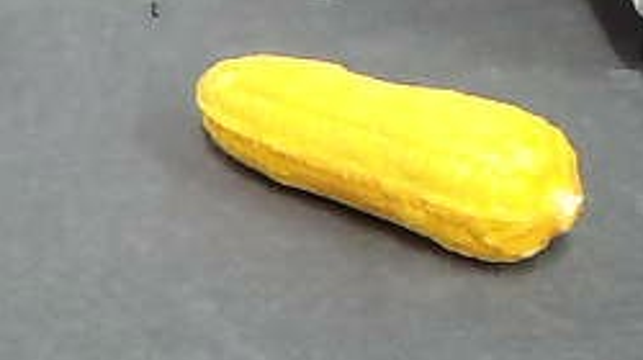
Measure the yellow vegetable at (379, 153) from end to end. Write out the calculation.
Real size ~ 12.9 cm
Edges: (200, 109), (584, 205)
Apparent size = sqrt((584 - 200)**2 + (205 - 109)**2) = 396 px
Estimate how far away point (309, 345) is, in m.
0.323
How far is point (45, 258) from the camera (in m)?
0.364
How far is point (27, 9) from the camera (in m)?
0.526
